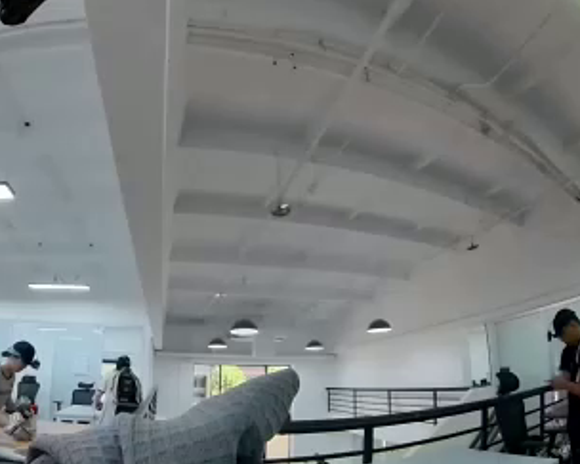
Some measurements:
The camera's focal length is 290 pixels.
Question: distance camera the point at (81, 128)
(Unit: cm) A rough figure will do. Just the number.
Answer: 237

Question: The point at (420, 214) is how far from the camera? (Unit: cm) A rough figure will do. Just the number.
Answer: 509

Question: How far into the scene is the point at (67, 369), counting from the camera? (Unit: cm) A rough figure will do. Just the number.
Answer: 388

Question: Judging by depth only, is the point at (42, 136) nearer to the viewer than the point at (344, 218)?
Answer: Yes.

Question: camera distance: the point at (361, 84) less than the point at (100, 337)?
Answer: Yes.

